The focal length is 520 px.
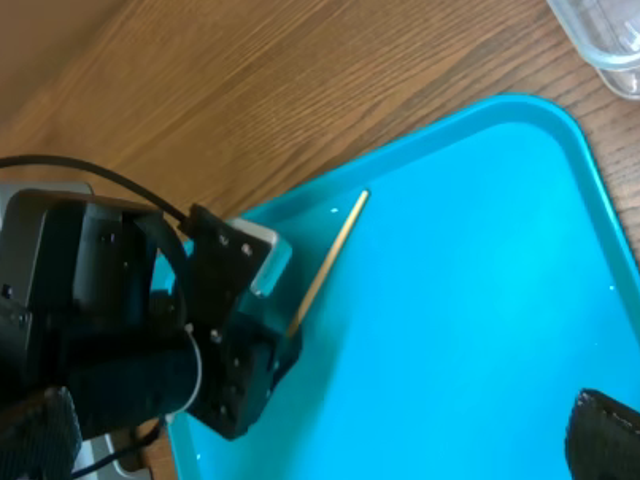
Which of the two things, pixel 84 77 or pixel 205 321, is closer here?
pixel 205 321

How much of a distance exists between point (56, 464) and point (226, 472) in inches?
16.28

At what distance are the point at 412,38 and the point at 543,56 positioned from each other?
0.306 feet

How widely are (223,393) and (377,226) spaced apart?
0.158 meters

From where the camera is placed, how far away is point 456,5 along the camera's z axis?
348mm

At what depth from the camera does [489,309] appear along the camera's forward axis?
0.334 meters

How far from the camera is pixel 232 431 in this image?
0.317 meters

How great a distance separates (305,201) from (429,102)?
0.398ft

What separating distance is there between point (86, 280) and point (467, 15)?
0.948ft

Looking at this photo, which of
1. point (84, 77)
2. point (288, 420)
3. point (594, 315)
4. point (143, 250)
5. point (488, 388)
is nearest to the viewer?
point (143, 250)

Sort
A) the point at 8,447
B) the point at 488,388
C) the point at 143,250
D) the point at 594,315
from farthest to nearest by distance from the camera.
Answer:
1. the point at 488,388
2. the point at 594,315
3. the point at 143,250
4. the point at 8,447

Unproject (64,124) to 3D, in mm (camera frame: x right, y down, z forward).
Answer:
(-313, -141, 624)

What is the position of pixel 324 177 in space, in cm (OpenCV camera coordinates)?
(0.4, -4.8, 39.1)

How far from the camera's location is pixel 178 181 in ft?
1.658

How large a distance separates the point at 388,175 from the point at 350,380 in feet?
0.514

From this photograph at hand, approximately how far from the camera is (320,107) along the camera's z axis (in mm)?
411

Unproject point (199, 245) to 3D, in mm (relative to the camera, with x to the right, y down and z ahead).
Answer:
(-78, 3, 334)

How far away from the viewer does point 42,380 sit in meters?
0.225

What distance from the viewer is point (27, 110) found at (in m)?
0.674

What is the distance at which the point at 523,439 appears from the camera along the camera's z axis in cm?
32.2

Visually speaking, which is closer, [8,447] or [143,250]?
[8,447]

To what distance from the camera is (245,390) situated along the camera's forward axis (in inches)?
12.35

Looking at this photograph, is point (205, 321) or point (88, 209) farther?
point (205, 321)
